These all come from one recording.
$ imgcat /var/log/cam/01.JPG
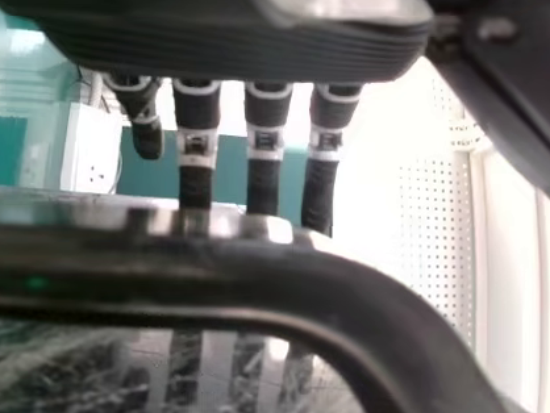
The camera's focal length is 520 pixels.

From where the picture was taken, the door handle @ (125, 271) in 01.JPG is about 3.8 centimetres away.
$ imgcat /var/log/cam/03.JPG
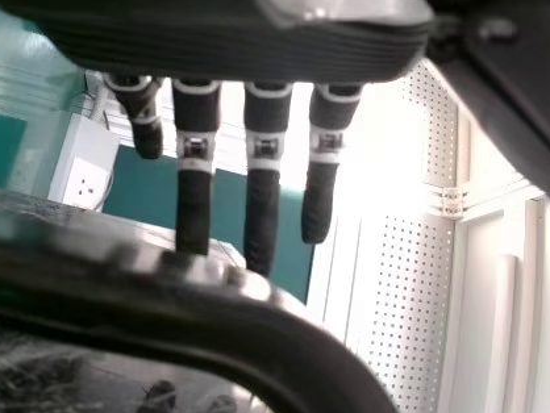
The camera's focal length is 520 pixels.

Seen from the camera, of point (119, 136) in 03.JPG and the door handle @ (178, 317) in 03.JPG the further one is point (119, 136) in 03.JPG.
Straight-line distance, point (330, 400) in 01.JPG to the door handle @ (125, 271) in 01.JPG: 3.6 centimetres.
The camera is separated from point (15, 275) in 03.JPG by 4.0 centimetres.
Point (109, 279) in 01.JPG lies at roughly 3.8 centimetres from the camera.
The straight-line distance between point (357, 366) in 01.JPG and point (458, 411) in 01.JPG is 1.3 centimetres.
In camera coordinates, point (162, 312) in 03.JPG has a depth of 4.3 centimetres.
